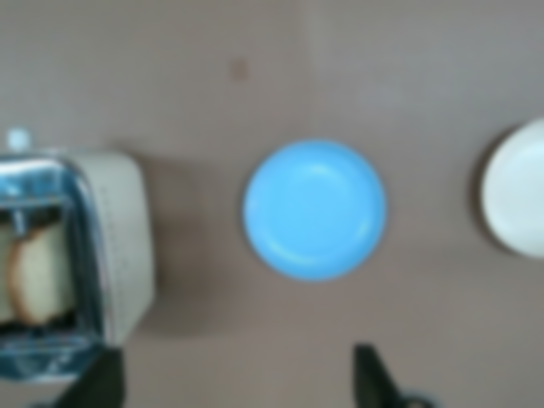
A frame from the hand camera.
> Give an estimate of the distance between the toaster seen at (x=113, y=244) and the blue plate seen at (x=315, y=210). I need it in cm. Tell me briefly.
It comes to 27.9 cm.
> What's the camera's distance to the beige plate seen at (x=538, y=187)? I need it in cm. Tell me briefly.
Around 55.4 cm.
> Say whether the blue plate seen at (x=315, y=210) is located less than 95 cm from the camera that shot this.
yes
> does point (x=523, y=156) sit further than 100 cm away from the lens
no
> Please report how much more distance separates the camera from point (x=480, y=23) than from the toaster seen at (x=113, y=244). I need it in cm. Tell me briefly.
Point (x=480, y=23) is 10.8 cm farther back.
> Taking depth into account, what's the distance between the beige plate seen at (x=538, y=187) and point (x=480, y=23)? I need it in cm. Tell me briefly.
They're about 24.5 cm apart.
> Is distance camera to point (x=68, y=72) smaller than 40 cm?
no
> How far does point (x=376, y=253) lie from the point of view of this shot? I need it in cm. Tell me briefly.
I'd say 58.6 cm.
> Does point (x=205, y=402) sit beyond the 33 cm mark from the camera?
yes
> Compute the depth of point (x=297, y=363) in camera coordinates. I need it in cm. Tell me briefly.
Approximately 61.3 cm.
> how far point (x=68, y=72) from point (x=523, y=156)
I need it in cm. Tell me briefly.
Estimated: 65.6 cm.
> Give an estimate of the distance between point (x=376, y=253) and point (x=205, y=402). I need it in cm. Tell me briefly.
Close to 36.5 cm.
